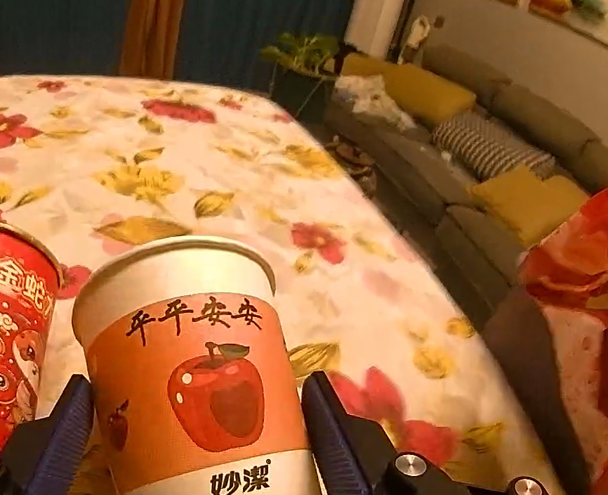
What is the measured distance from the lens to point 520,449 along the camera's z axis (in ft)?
0.645

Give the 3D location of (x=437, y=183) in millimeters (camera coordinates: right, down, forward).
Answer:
(551, -258, 1681)

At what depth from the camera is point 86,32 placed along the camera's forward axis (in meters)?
2.296

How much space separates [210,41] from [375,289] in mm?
2925

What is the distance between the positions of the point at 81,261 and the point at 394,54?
11.092ft

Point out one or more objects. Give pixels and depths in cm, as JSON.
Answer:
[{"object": "flowered tablecloth", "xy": [204, 160], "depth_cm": 34.0}]

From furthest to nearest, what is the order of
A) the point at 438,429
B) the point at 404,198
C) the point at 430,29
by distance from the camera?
the point at 430,29
the point at 404,198
the point at 438,429

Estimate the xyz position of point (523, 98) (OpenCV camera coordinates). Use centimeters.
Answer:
(126.1, -81.3, 205.3)

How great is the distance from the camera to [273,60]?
1168 mm

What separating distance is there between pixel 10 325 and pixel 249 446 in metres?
0.080

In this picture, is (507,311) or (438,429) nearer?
(438,429)

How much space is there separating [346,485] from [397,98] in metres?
2.631

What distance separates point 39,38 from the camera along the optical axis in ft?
7.083

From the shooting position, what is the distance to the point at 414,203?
1710 mm

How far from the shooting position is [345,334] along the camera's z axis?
0.735ft

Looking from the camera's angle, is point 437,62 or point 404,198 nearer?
point 404,198

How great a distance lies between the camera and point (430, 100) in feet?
7.613

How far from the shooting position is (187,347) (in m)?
0.095
